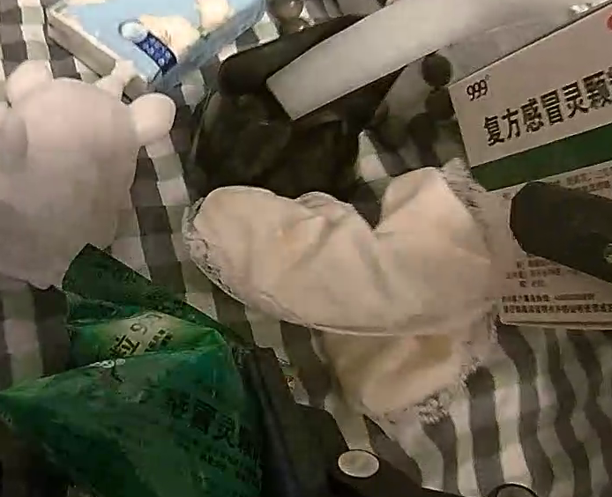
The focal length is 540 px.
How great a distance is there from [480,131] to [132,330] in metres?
0.116

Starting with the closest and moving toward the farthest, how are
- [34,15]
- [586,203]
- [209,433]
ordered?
[209,433] → [586,203] → [34,15]

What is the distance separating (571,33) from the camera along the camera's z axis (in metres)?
0.123

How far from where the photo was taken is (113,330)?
0.332 feet

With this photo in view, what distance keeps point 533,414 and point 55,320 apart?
15.7 centimetres

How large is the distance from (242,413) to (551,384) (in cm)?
13.0

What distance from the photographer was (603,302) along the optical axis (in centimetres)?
13.0

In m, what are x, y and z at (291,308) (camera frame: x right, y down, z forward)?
(-0.003, 0.014, 0.131)

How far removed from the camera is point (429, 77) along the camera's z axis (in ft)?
0.608

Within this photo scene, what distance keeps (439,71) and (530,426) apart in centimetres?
12.5

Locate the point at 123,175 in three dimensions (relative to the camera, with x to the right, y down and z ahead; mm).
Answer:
(-51, -21, 146)

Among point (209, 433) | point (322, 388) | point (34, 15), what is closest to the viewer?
point (209, 433)

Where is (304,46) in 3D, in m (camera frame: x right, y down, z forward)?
(0.002, -0.064, 0.166)

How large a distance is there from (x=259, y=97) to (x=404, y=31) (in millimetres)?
52

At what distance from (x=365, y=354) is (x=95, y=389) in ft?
0.285

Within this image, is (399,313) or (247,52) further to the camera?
(247,52)

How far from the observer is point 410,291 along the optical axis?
0.137 metres

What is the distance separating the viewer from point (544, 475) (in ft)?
0.537

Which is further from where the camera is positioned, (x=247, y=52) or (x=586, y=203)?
(x=247, y=52)

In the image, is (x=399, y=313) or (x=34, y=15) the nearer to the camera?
(x=399, y=313)

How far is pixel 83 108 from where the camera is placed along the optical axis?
0.142 metres

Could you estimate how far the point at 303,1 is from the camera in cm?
21.7

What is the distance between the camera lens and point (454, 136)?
21.2 centimetres
